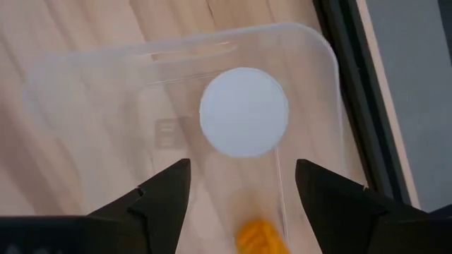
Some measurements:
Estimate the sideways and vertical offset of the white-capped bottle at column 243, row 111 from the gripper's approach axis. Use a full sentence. In the end effector's frame, pointing the fingers straight at the white-capped bottle at column 243, row 111 calls for a shift of 0.001 m left and 0.022 m up.
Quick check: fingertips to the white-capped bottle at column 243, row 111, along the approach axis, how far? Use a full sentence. The approach depth from the fingertips to the white-capped bottle at column 243, row 111 is about 0.017 m.
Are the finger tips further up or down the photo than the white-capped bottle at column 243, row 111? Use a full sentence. The finger tips are further down in the photo.
